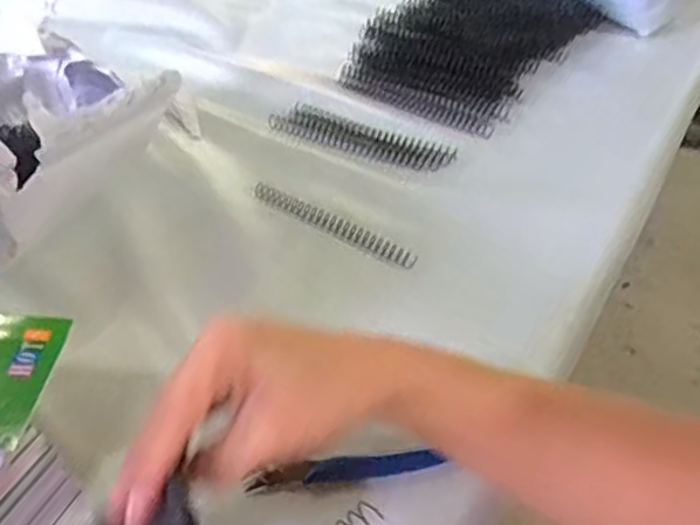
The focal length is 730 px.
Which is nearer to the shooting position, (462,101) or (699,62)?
(462,101)

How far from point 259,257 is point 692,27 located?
0.517m

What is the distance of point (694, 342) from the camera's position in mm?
1484

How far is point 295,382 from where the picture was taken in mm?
298

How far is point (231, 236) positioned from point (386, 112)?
194 mm

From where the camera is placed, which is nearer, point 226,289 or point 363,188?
point 226,289

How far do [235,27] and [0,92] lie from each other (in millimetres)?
264

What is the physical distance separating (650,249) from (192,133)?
127.0 cm

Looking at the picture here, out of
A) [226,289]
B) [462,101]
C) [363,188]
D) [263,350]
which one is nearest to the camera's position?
[263,350]

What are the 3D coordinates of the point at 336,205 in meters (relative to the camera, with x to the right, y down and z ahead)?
(-0.012, -0.045, 0.577)

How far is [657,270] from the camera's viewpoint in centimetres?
157.7

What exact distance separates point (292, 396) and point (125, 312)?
0.813ft

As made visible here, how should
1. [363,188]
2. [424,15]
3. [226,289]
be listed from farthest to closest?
1. [424,15]
2. [363,188]
3. [226,289]

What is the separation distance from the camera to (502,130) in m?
0.647

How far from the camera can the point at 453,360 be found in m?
0.334

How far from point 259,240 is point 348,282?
0.079 metres

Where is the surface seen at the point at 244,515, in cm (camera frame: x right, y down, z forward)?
(-5.8, 13.7, 38.5)

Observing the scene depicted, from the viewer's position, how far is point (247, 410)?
0.295 m

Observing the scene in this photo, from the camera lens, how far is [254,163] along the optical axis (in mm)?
612

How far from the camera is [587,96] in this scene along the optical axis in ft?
2.334

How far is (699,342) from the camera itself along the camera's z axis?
4.860 ft

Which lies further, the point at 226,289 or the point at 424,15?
the point at 424,15

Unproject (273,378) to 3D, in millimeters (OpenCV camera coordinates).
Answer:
(-32, 48, 297)
